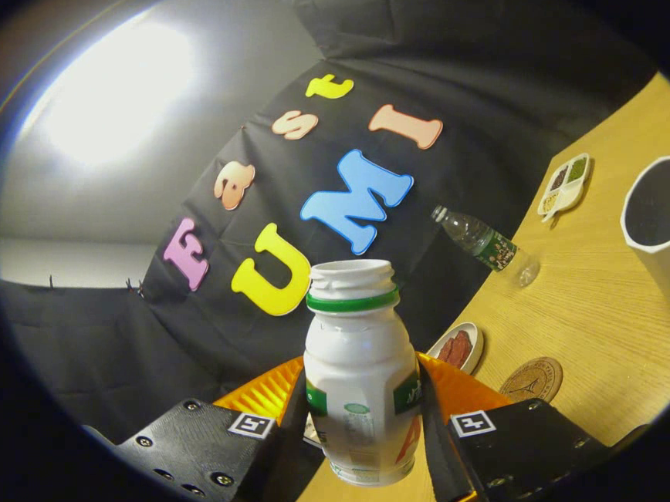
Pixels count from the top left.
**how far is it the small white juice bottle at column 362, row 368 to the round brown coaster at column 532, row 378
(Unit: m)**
0.203 meters

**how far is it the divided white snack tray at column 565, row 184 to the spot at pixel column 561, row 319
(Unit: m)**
0.371 meters

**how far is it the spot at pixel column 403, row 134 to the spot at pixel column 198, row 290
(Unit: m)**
1.089 meters

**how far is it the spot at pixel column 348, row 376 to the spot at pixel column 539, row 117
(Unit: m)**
1.006 meters

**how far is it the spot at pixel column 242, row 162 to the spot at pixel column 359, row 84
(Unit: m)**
0.669 meters

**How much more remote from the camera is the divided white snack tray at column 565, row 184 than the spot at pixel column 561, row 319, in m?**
0.161 meters

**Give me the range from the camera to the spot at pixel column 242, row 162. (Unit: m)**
1.058 meters

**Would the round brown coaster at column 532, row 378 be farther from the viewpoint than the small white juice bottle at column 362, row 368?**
yes

